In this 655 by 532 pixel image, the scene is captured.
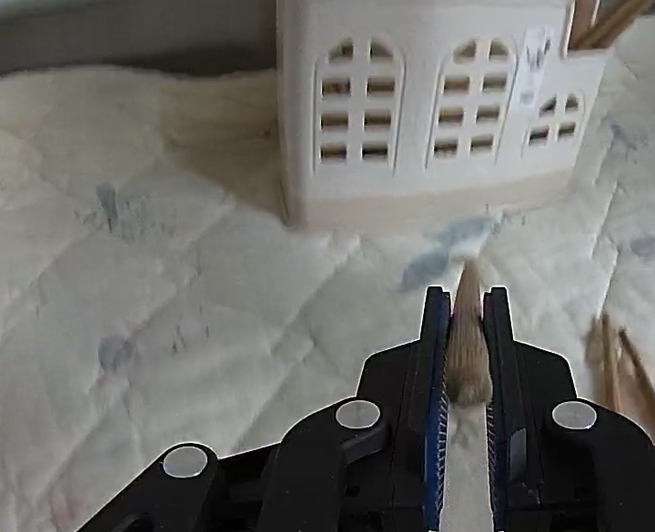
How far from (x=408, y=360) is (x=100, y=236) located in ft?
0.866

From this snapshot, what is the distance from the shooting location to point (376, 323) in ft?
0.909

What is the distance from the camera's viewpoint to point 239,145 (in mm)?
378

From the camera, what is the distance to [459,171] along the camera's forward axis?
1.010 feet

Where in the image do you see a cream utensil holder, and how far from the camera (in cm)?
(438, 94), 27.0 cm

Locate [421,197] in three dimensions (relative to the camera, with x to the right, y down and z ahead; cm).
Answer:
(5.4, -3.9, 31.5)

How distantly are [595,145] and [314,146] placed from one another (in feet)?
0.783

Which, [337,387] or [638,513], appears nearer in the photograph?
[638,513]

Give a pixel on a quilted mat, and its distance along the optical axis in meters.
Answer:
(192, 303), 0.285 meters

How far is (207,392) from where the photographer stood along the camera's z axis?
24.8 cm

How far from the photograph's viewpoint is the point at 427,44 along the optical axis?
0.248 m

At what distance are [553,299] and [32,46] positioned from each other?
355 millimetres

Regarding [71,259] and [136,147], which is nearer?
[71,259]

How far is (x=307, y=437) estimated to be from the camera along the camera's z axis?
0.261 feet

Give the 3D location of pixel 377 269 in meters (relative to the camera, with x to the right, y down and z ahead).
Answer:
(0.027, 0.002, 0.303)

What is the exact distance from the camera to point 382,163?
297 mm

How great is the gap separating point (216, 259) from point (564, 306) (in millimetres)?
189

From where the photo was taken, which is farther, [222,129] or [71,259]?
[222,129]

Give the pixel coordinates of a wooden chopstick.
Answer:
(469, 348)

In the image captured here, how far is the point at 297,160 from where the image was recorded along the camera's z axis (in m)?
0.295
